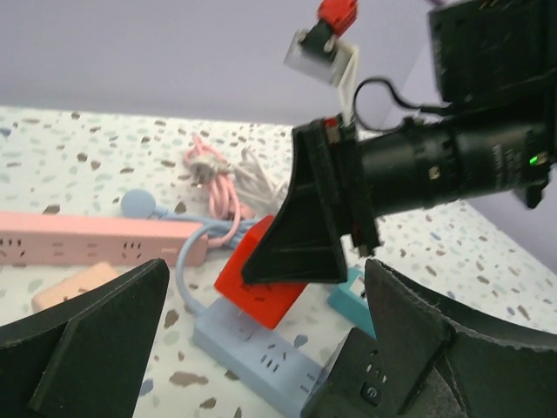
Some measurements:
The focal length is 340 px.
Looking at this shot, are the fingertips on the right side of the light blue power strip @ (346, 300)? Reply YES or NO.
NO

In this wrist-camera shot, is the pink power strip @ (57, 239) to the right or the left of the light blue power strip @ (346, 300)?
left

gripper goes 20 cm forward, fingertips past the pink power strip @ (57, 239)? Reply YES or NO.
YES

